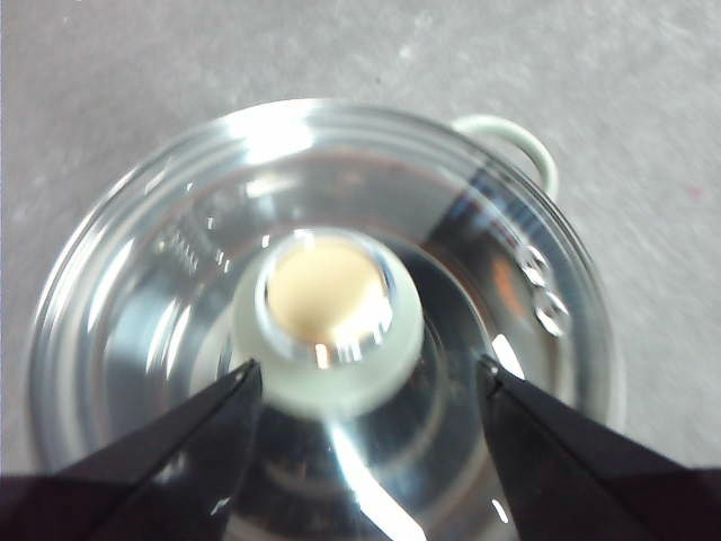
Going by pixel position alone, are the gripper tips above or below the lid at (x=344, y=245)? Below.
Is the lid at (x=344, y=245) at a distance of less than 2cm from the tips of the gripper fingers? No.
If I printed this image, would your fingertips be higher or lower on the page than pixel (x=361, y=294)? Lower.
